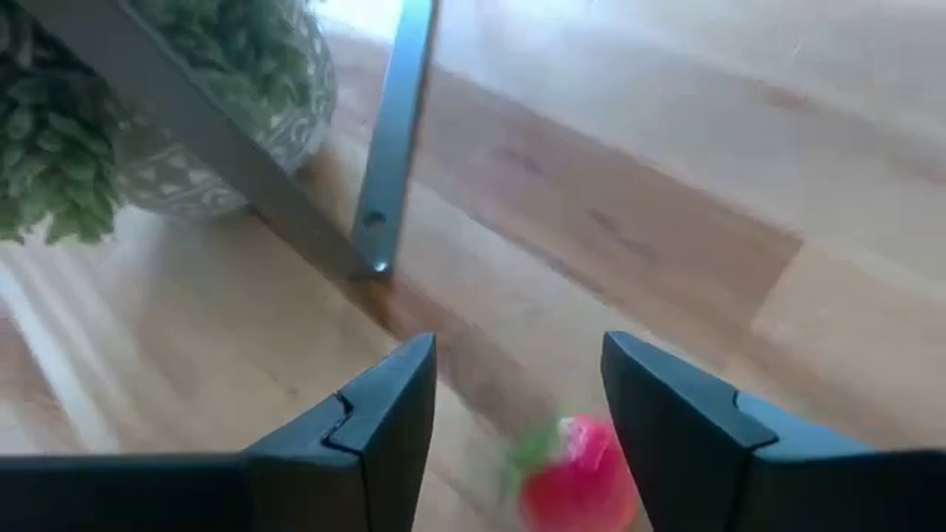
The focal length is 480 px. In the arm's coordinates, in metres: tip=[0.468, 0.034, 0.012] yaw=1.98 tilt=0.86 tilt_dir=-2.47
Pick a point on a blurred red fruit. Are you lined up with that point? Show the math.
Blurred red fruit: at (581, 476)
Going straight down, the gripper lands at: (543, 366)
Offset right in the picture ≈ 0.008 m
Offset up in the picture ≈ -0.026 m
Picture right, in the arm's axes = (cos(yaw), sin(yaw)) = (cos(1.98), sin(1.98)) = (-0.398, 0.917)
Picture up, in the arm's axes = (-sin(yaw), cos(yaw)) = (-0.917, -0.398)
Move = offset right * picture right + offset up * picture up = 0.008 * (-0.398, 0.917) + (-0.026) * (-0.917, -0.398) = (0.021, 0.018) m
Target = tip + move = (0.468, 0.034) + (0.021, 0.018) = (0.489, 0.052) m
Distance to move = sqrt(0.021^2 + 0.018^2) = 0.028 m
Lined up (within 0.02 m)? 0.028 >= 0.02, so no
